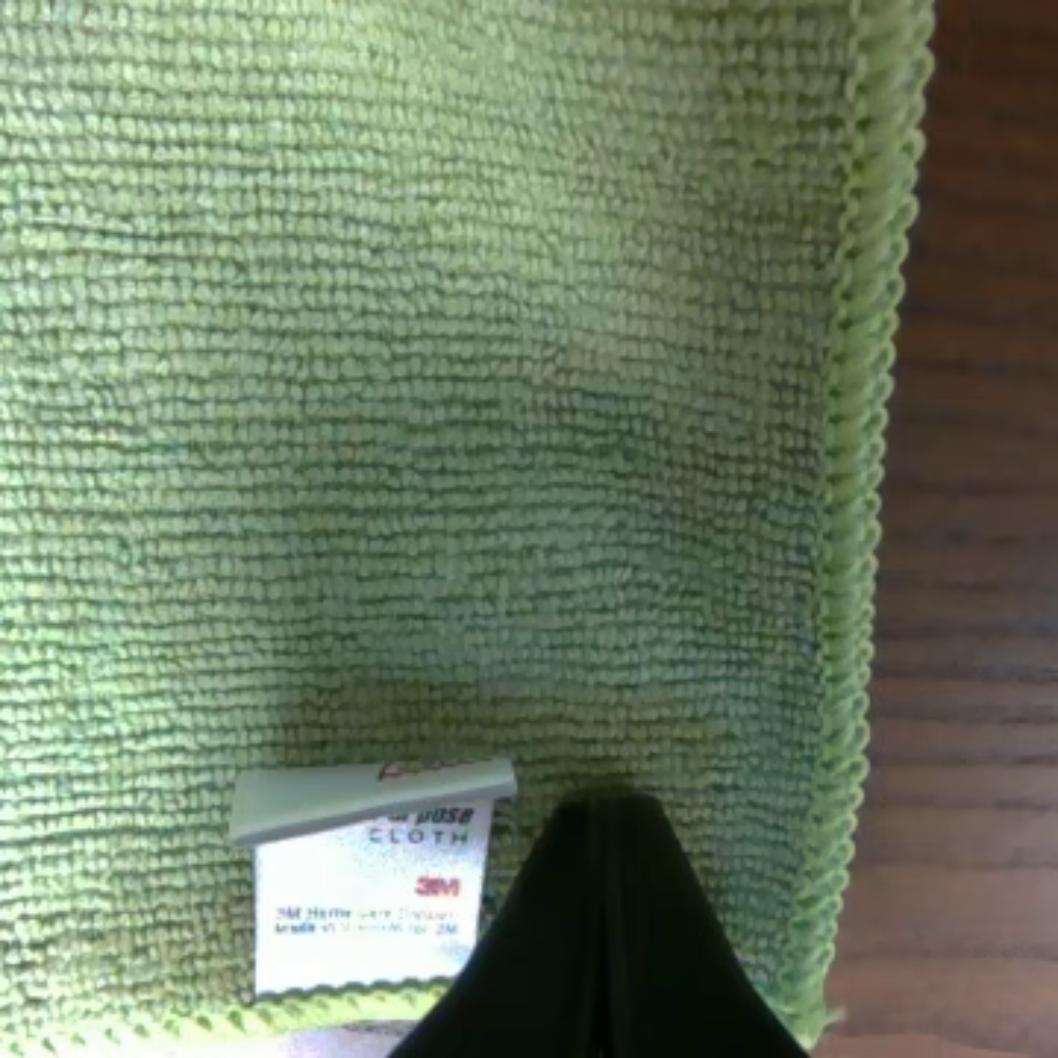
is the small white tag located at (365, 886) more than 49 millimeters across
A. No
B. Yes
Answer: A. No
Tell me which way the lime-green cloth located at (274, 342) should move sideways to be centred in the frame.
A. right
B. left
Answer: A. right
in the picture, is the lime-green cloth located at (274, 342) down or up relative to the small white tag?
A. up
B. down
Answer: A. up
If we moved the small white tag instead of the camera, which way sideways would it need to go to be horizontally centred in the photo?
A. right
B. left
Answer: A. right
